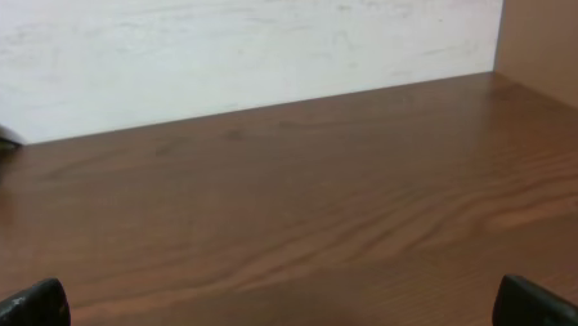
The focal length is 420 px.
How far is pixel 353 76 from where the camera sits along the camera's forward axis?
642mm

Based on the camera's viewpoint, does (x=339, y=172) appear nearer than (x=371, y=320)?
No

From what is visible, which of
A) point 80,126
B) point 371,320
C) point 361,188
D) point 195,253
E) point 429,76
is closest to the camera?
point 371,320

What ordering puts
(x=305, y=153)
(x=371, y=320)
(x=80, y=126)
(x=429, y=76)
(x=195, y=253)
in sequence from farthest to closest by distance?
(x=429, y=76) → (x=80, y=126) → (x=305, y=153) → (x=195, y=253) → (x=371, y=320)

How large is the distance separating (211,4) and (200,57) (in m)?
0.07

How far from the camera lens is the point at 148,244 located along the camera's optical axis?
36.7 centimetres

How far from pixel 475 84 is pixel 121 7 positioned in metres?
0.52

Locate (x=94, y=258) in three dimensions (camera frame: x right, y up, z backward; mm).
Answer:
(-168, -82, -354)

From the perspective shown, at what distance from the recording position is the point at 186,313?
0.976 ft

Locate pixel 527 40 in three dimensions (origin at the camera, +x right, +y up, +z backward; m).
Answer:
(0.350, 0.180, -0.623)

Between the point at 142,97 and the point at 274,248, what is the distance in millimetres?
329

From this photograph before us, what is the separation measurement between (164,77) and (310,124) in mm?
209

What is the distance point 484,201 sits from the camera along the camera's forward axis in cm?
39.5

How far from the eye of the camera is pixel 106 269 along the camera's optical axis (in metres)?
0.34

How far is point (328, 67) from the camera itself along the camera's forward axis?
0.62 metres

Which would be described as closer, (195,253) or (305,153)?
(195,253)

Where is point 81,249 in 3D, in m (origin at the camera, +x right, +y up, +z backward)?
(-0.185, -0.077, -0.365)

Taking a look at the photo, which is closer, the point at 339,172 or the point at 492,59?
the point at 339,172

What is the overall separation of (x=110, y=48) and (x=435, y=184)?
426mm

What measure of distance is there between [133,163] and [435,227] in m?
0.34

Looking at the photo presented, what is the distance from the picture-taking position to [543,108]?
0.57m

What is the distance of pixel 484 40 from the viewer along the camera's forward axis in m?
0.67

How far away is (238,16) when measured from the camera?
1.814 feet
